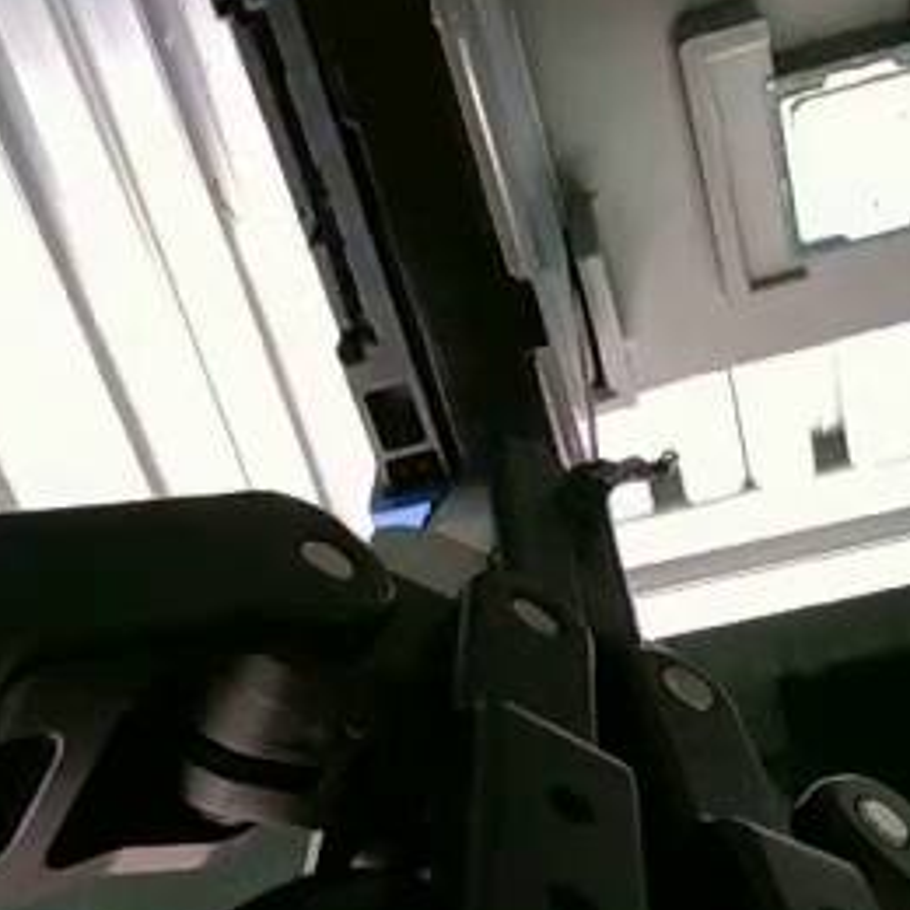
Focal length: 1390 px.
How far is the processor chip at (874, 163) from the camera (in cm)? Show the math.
Actual size ~ 3.4 cm
Opposite edges: (860, 59), (884, 233)
Size in the image = sqrt((884 - 860)**2 + (233 - 59)**2) = 176 px
Distance = focal length * actual size / size in the image = 1390 * 3.4 / 176 = 26.9 cm
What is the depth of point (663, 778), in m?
0.11
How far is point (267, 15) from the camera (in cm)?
14.0
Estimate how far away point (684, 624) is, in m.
0.36
